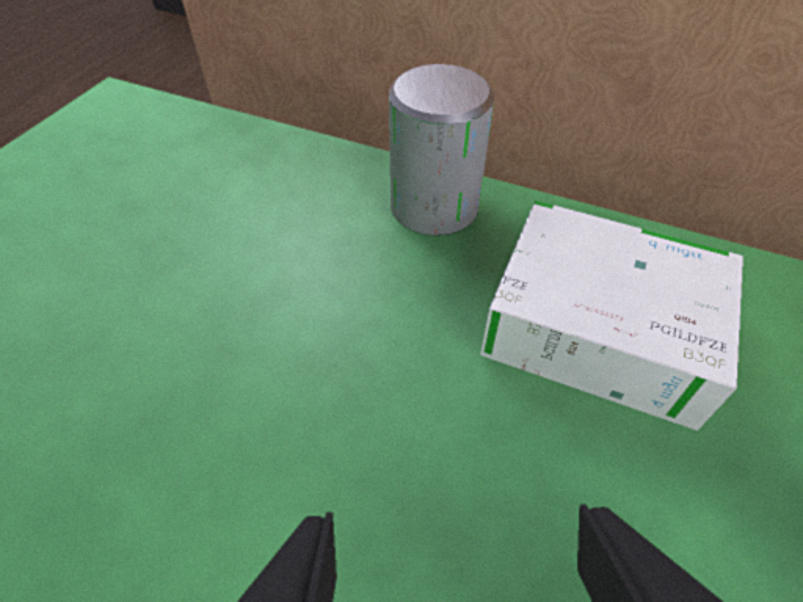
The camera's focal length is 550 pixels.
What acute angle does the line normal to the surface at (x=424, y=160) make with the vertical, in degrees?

about 90 degrees

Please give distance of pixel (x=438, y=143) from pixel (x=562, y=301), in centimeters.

about 14 cm

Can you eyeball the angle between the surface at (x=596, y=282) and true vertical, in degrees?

about 90 degrees

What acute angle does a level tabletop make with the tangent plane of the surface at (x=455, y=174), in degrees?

about 90 degrees

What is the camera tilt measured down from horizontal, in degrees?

about 51 degrees

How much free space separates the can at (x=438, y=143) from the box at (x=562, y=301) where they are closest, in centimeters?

about 5 cm

